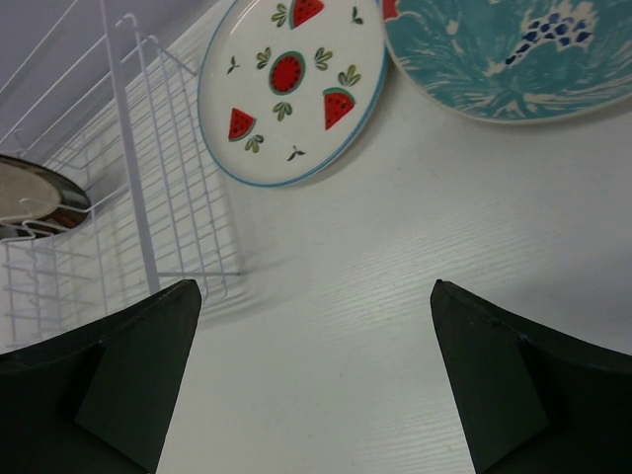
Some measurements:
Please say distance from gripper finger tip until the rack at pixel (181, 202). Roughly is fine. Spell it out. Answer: Thirty-two centimetres
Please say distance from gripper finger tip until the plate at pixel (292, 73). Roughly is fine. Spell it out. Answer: Twenty-six centimetres
